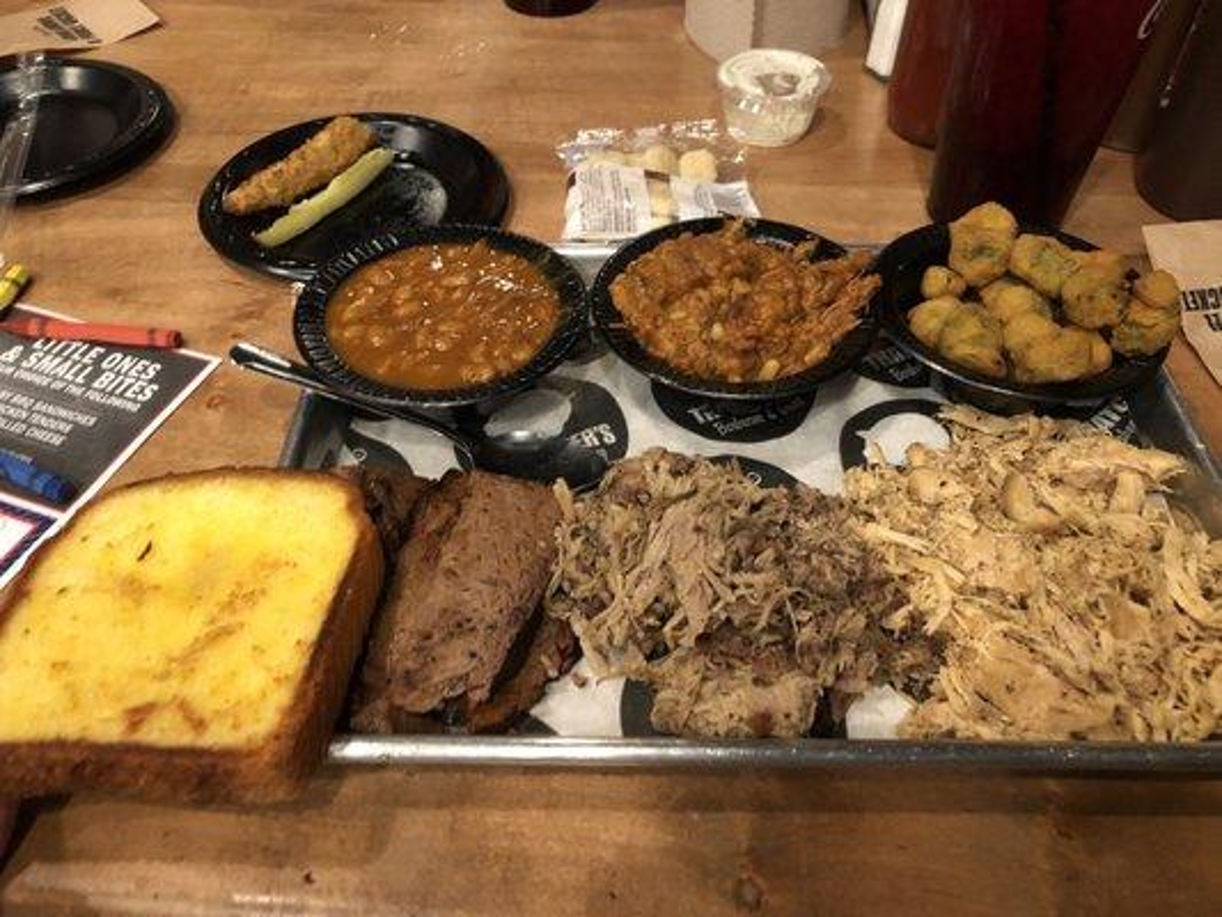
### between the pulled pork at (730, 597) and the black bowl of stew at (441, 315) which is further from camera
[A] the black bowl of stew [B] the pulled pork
A

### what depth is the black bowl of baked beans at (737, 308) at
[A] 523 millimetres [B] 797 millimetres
A

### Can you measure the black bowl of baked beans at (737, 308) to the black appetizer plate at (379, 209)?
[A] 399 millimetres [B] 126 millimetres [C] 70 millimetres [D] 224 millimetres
D

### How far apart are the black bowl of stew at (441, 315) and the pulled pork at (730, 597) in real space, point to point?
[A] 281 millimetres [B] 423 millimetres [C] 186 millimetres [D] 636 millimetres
C

